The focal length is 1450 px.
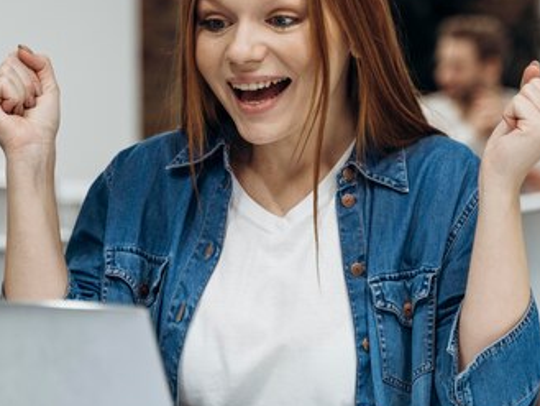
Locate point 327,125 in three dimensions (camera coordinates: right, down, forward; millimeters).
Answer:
(66, -89, 1670)

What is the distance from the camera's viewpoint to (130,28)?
20.3ft

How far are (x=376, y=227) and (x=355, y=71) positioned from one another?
0.70ft

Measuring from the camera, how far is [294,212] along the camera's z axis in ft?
5.38

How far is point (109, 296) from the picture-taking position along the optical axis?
1.64 m

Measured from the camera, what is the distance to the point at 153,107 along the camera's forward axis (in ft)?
30.2

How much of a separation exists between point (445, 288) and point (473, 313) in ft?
0.31

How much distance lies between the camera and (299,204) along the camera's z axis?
1.65 meters

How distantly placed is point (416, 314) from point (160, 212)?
12.9 inches

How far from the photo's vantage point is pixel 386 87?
5.31 ft

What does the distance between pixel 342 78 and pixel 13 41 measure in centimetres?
441

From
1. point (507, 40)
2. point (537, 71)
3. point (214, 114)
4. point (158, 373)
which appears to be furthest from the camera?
point (507, 40)

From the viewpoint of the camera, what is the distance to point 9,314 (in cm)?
94

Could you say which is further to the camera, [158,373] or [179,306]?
[179,306]

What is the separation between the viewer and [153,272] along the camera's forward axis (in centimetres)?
164

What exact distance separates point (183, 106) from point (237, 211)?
5.9 inches

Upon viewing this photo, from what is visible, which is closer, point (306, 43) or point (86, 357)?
point (86, 357)

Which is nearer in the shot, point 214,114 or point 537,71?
point 537,71

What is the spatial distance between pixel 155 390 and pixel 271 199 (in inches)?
30.5

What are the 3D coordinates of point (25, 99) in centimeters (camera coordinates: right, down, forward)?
(-27, -11, 160)

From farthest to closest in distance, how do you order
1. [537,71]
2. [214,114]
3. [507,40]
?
[507,40], [214,114], [537,71]

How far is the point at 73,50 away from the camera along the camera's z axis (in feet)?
19.8

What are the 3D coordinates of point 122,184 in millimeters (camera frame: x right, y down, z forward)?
(-171, -21, 1684)
